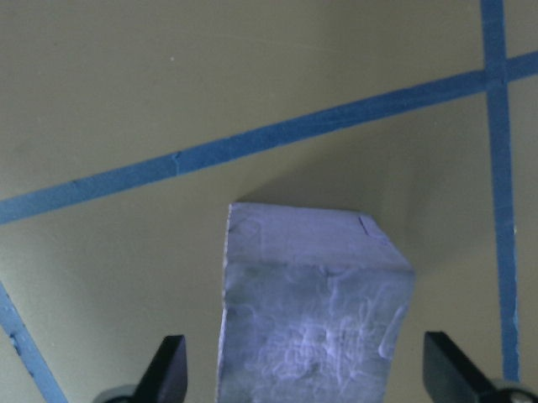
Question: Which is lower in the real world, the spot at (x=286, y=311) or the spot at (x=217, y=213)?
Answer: the spot at (x=217, y=213)

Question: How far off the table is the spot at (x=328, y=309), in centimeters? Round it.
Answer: 6 centimeters

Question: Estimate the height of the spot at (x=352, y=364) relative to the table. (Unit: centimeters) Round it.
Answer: 6 centimeters

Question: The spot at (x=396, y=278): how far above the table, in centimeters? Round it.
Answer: 6 centimeters

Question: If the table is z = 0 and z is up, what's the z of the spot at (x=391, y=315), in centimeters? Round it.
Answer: 6 centimeters

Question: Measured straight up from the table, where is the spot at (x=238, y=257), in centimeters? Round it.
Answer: 6 centimeters

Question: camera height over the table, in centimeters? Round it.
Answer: 17 centimeters

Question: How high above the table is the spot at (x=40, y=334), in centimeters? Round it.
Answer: 0 centimeters

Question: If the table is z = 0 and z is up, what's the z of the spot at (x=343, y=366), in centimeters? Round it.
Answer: 6 centimeters

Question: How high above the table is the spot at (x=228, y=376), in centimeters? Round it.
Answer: 6 centimeters

